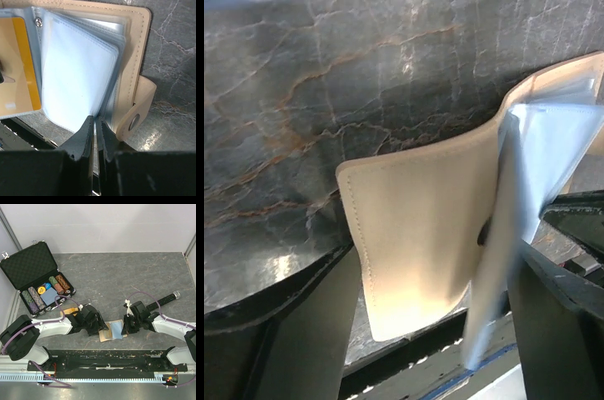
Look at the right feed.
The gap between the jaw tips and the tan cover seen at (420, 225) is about 1 centimeter.
